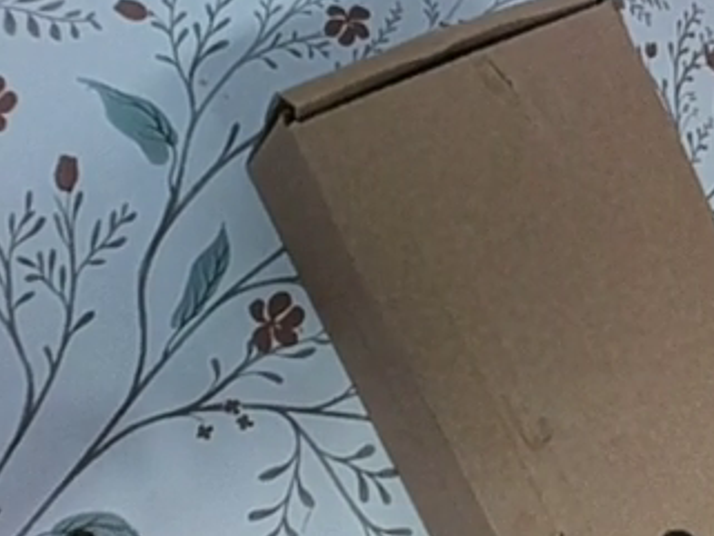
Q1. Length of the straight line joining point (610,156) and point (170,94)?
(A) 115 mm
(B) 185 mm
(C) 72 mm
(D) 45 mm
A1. A

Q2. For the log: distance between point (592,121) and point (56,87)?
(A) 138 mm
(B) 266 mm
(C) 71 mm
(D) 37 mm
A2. A

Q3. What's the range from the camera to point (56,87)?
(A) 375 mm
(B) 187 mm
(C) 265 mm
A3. B

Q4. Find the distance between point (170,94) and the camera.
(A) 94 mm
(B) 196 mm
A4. B

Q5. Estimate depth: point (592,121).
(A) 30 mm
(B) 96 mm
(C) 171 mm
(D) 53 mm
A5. C

